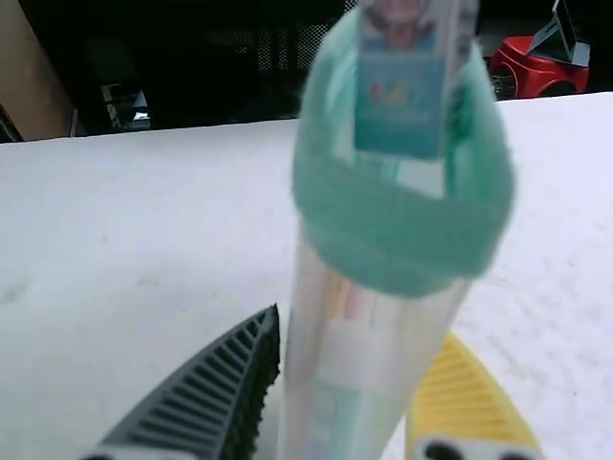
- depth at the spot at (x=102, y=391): 252mm
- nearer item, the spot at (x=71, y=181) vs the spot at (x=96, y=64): the spot at (x=71, y=181)
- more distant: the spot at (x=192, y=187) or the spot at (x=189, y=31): the spot at (x=189, y=31)
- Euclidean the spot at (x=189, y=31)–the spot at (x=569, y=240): 468mm
